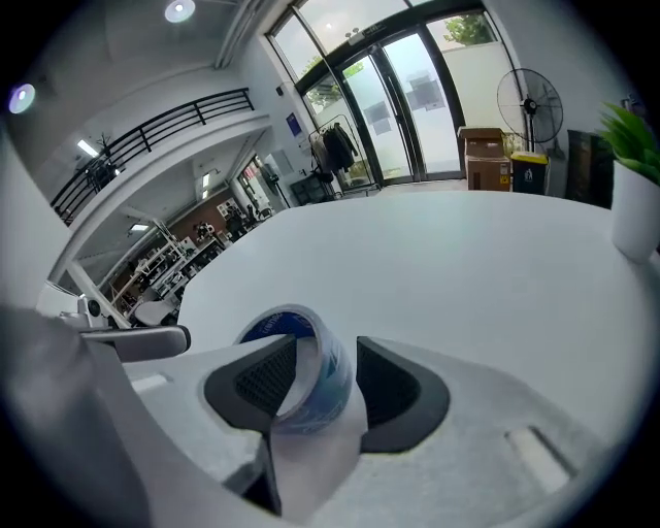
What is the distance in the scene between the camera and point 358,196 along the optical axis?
2.949m

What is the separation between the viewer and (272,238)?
446mm

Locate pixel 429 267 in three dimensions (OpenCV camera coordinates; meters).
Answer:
(0.105, 0.007, 0.143)

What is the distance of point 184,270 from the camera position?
1.364 metres

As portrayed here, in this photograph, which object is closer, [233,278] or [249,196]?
[233,278]

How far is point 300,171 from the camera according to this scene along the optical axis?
3.480 metres

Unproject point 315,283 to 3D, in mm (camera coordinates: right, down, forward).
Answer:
(-17, 30, 212)

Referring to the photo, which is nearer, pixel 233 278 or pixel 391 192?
pixel 233 278

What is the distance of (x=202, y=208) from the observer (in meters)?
5.197

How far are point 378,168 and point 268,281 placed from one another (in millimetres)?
3147

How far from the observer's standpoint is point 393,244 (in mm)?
195

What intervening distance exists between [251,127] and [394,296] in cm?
434.2

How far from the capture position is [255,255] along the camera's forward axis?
0.405m

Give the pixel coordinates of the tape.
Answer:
(308, 397)

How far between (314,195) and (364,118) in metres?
1.957

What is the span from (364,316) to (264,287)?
0.186 meters

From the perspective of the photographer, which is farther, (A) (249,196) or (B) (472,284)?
(A) (249,196)

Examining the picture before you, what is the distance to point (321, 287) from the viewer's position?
0.656 ft
